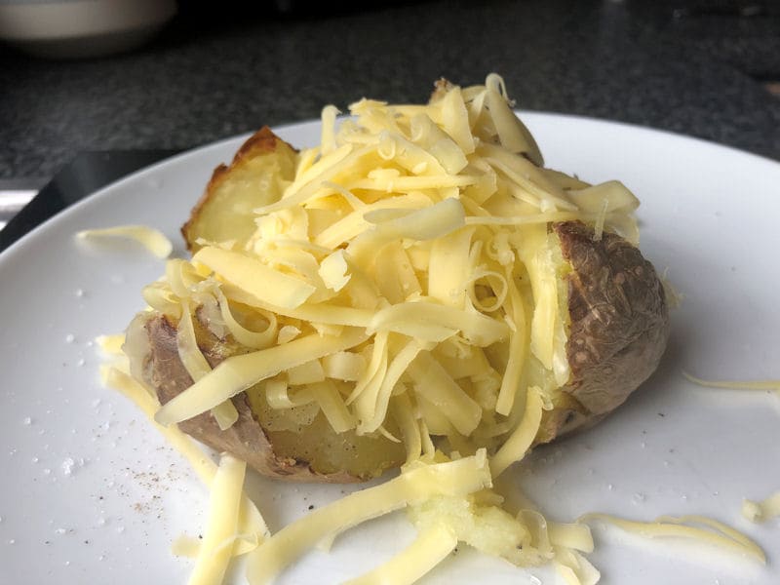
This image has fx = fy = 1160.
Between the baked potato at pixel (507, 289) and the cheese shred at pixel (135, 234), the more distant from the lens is the cheese shred.
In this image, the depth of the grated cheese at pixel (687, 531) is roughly 8.8in.
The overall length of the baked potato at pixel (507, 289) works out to 4.2in.
